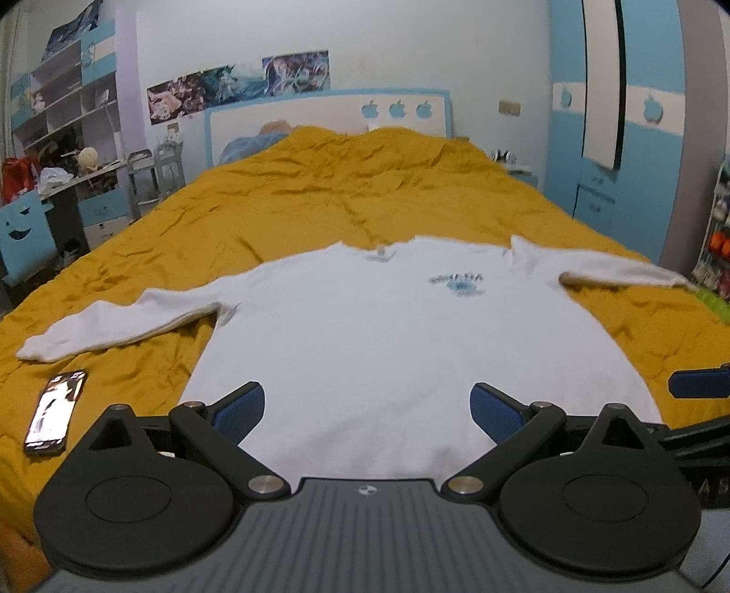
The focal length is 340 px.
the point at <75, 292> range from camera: 56.8 cm.
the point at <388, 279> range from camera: 54.0 cm.
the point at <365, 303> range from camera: 46.9 cm.
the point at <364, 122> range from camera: 183.7 cm.
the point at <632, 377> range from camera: 27.8 cm.
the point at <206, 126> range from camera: 178.0 cm.
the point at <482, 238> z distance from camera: 70.3 cm.
